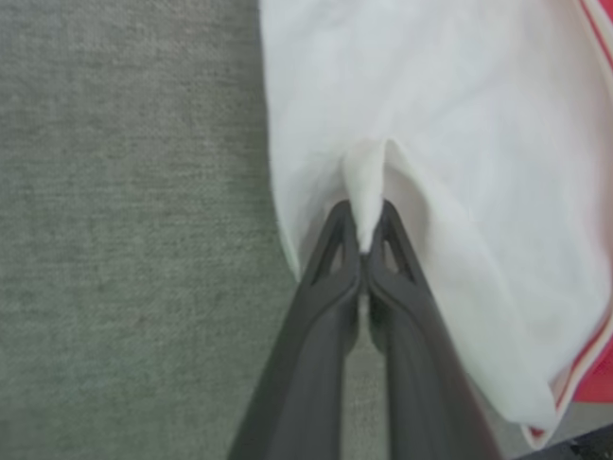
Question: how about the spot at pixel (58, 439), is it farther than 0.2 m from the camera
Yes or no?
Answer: no

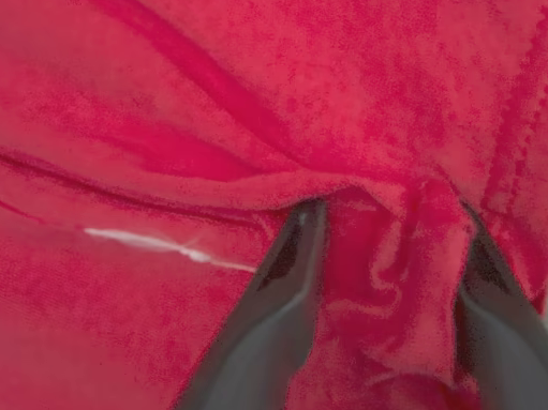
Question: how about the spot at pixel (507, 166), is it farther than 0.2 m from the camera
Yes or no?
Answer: no

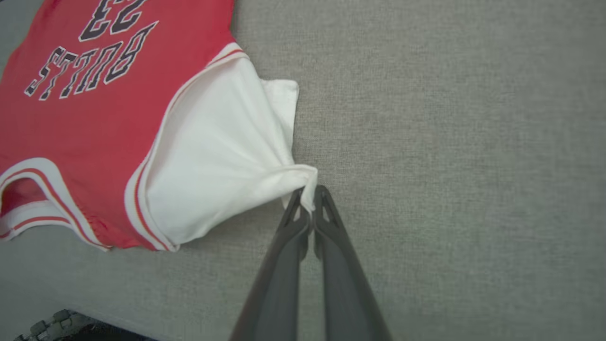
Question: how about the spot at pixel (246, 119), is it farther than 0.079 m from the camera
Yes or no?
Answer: yes

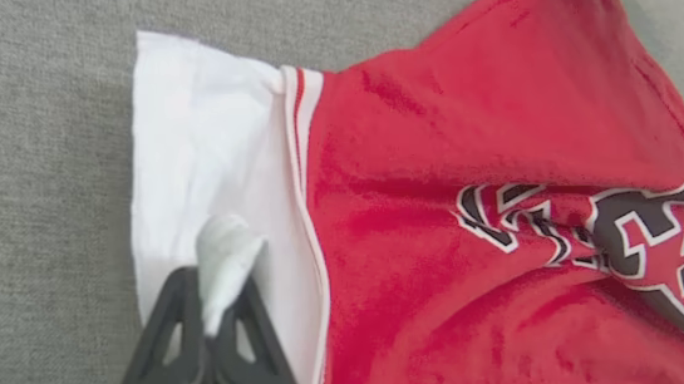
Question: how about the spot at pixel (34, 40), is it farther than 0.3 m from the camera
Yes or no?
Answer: no

